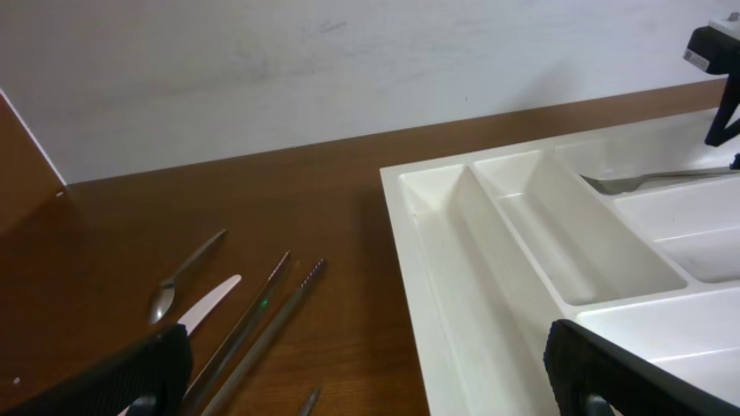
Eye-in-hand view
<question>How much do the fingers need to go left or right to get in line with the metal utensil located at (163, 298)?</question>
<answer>Left by 19.9 centimeters</answer>
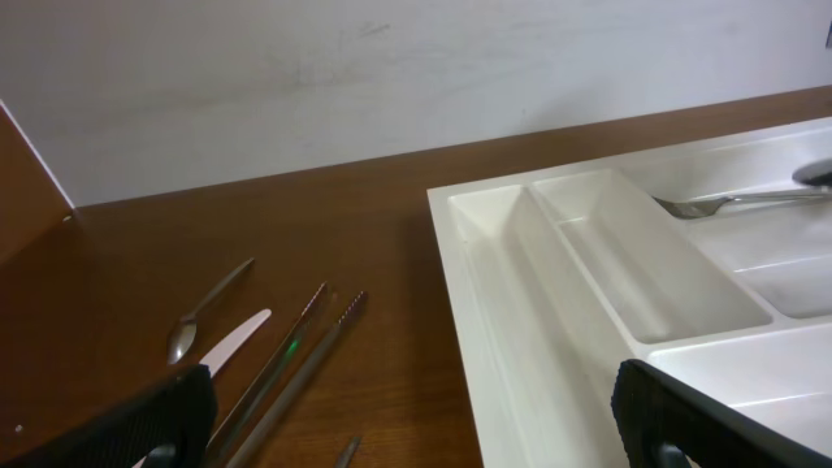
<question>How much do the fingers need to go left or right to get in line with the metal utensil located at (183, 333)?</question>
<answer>Left by 20.0 centimeters</answer>
